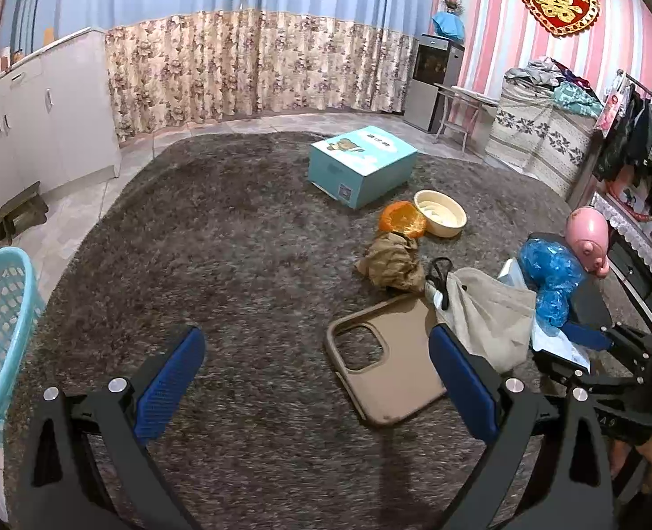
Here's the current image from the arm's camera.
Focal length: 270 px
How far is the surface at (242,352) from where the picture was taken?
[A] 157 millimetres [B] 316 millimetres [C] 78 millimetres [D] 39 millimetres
A
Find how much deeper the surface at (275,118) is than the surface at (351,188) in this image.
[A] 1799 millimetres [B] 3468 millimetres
A
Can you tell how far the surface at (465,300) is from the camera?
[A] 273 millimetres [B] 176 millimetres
B
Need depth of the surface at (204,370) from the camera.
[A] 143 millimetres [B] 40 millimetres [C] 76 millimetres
A
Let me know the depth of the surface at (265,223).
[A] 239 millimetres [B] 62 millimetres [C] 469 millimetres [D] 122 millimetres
A
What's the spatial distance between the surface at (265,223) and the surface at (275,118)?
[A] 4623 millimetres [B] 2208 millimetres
B
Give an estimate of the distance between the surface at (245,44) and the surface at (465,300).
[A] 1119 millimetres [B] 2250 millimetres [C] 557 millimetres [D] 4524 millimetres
B
